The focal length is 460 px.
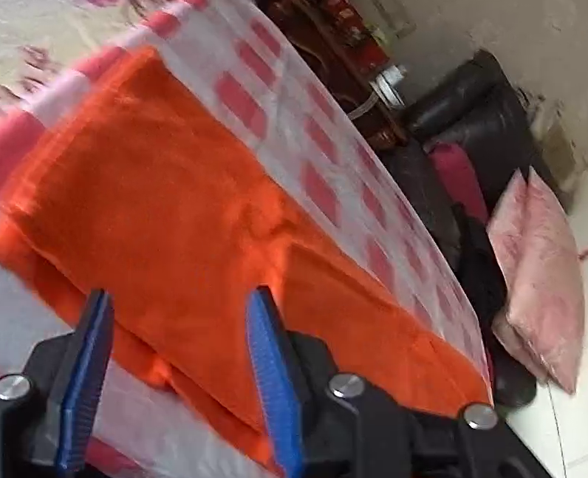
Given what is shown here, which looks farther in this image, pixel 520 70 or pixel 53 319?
pixel 520 70

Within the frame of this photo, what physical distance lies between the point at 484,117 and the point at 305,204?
1.277 m

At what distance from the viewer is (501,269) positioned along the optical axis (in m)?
1.249

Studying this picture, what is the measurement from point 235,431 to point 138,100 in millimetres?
188

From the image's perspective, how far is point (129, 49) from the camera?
0.900 ft

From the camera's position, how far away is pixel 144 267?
0.200 meters

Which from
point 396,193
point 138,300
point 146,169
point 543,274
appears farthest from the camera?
point 543,274

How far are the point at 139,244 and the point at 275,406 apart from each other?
0.459 feet

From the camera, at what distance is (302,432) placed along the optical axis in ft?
0.243

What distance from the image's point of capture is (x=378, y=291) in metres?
0.391

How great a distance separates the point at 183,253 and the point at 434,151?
126.0cm

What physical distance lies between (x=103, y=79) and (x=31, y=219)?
11.7 cm

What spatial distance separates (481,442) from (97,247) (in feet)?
0.539

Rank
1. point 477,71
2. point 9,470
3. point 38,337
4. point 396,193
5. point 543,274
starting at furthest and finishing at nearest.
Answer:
point 477,71 > point 543,274 > point 396,193 > point 38,337 > point 9,470

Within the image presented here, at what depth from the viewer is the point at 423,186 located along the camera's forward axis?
1.143m

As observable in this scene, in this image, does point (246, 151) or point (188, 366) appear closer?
point (188, 366)

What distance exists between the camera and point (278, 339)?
9.6 centimetres

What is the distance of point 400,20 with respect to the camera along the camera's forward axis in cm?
152.0

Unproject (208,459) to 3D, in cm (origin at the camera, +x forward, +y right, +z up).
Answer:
(18.3, -3.2, -9.9)

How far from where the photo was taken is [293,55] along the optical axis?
607 millimetres

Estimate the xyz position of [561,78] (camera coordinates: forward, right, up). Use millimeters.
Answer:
(1592, 1169, 603)

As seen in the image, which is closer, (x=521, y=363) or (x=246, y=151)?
(x=246, y=151)

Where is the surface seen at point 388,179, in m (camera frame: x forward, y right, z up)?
(0.715, 0.154, 0.090)
